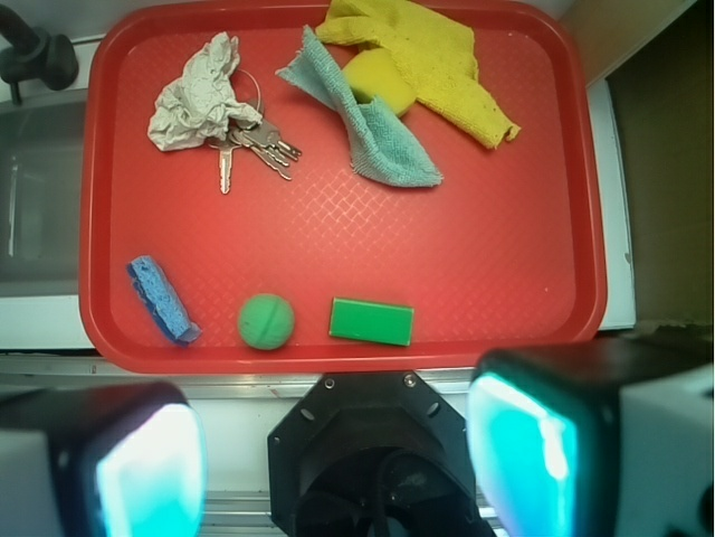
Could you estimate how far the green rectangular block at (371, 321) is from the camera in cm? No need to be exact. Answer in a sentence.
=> The depth of the green rectangular block at (371, 321) is 27 cm.
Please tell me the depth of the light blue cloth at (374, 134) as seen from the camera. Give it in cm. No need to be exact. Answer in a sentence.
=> In camera coordinates, the light blue cloth at (374, 134) has a depth of 26 cm.
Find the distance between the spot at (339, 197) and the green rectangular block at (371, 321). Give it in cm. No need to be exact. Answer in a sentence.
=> distance from the spot at (339, 197) to the green rectangular block at (371, 321) is roughly 10 cm
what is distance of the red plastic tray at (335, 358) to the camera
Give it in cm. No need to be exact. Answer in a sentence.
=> The red plastic tray at (335, 358) sits 27 cm from the camera.
